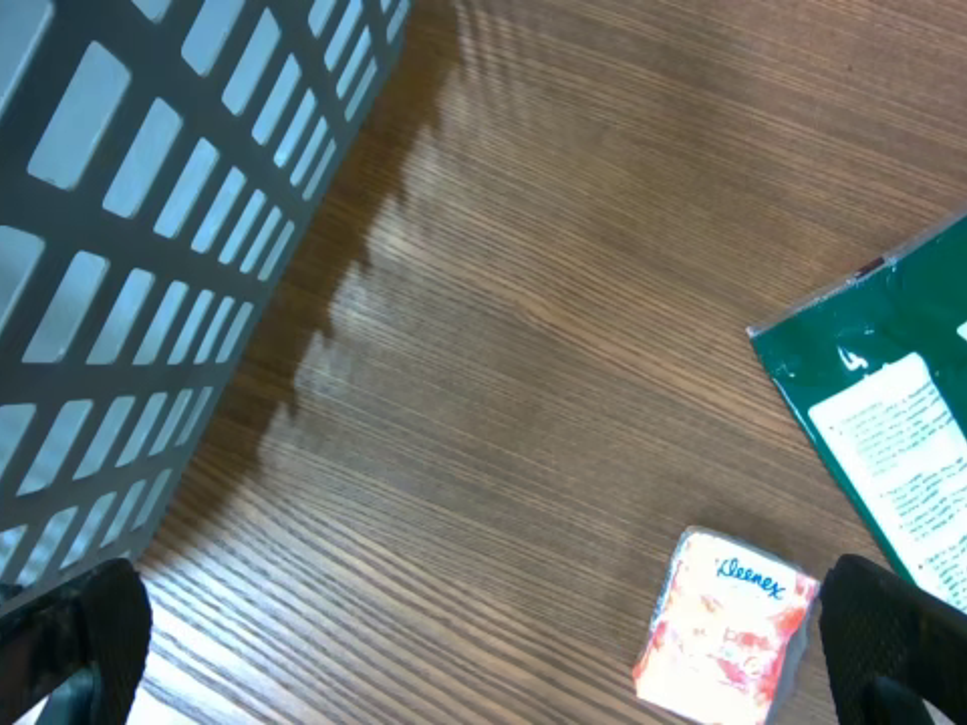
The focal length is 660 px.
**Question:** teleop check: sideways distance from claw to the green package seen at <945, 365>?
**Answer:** right by 20.0cm

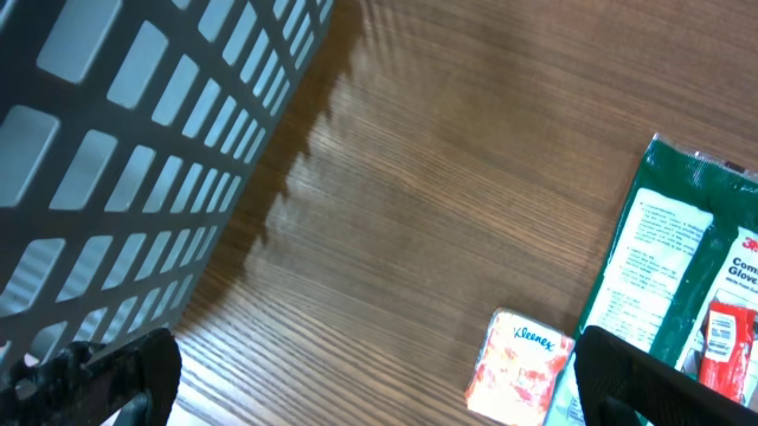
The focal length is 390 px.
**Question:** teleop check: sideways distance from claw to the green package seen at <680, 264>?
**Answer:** right by 21.8cm

